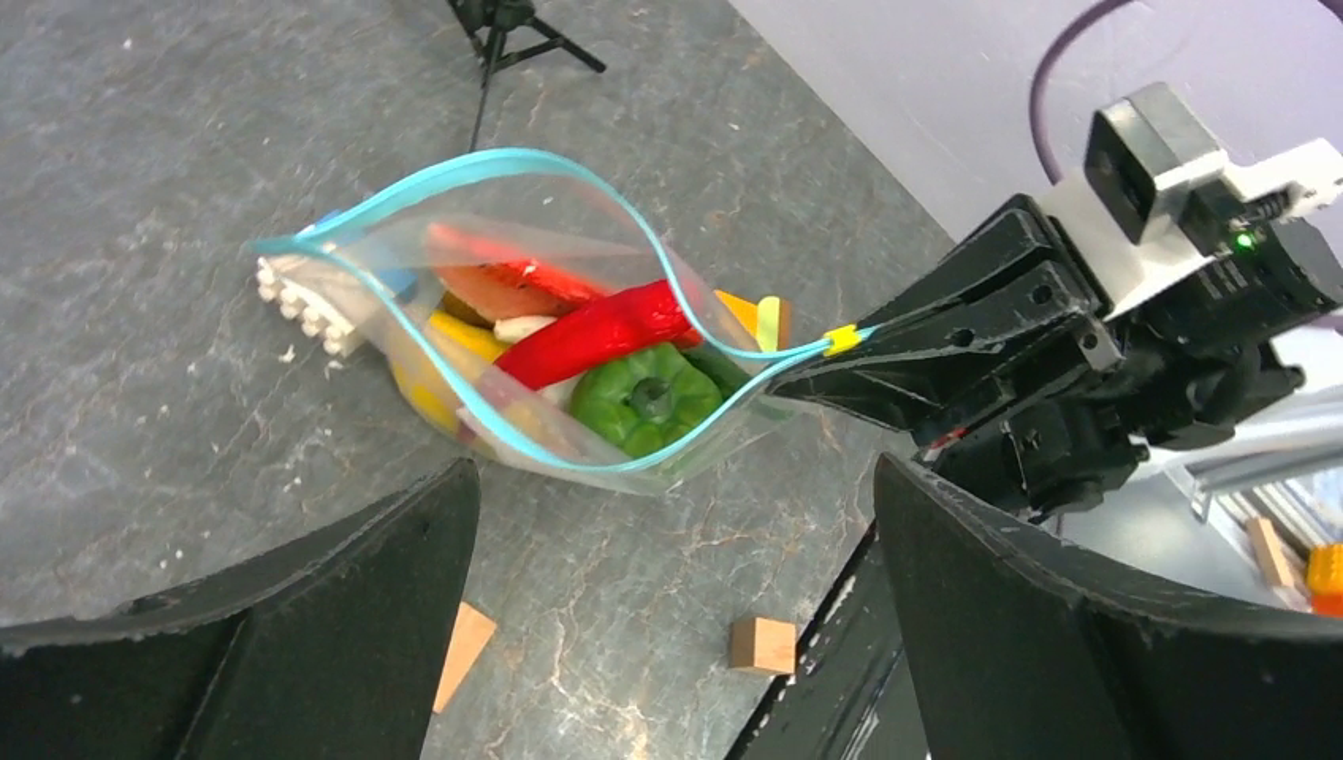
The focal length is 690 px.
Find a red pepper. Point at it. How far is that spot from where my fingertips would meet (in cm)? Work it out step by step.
Where the fingertips would meet: at (673, 467), depth ≈ 14.9 cm
Red pepper: at (631, 320), depth ≈ 31.7 cm
Ahead = object depth − fingertip depth = 31.7 − 14.9 = 16.8 cm
Right of the fingertips ≈ -2.2 cm
Down from the fingertips ≈ -4.7 cm
Distance = √(ahead² + right² + down²) = √(16.8² + (-2.2)² + (-4.7)²) = 17.6 cm
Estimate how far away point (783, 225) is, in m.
0.63
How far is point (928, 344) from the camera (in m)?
0.28
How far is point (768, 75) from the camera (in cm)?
72.6
